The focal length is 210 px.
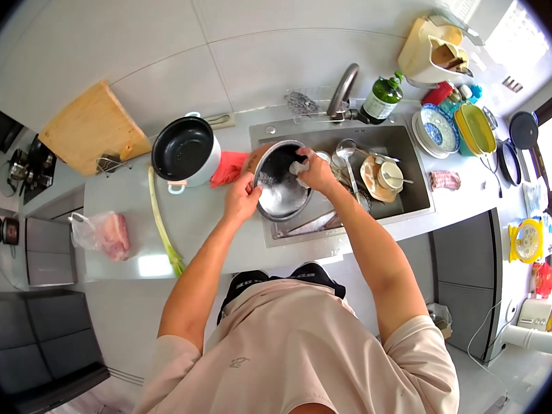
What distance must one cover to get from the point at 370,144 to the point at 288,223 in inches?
21.79

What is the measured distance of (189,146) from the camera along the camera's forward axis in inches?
27.40

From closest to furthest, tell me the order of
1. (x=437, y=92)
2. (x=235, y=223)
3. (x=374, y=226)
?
(x=374, y=226) → (x=235, y=223) → (x=437, y=92)

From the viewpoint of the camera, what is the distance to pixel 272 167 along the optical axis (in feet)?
2.144

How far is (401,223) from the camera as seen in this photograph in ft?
2.169

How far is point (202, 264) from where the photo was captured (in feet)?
1.225

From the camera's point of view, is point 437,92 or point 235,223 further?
point 437,92

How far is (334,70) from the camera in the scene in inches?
26.26

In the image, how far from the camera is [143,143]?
2.076 ft

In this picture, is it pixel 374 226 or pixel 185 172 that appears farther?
pixel 185 172

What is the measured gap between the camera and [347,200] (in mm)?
433

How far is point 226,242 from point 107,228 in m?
0.551

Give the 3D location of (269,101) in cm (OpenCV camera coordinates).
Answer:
(-2.3, -40.2, 73.9)

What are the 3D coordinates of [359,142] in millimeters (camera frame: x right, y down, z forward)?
(400, -306, 922)

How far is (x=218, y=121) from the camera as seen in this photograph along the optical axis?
2.369 ft

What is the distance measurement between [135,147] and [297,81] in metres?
0.653

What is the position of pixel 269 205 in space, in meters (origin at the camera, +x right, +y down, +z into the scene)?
(-0.021, -0.005, 0.655)

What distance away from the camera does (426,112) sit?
0.691 metres

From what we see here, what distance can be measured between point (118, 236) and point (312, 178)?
714 millimetres

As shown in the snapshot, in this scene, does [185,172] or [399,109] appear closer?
[185,172]

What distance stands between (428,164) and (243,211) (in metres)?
0.869

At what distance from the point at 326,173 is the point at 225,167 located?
35.5cm

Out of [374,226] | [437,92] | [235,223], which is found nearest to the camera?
[374,226]
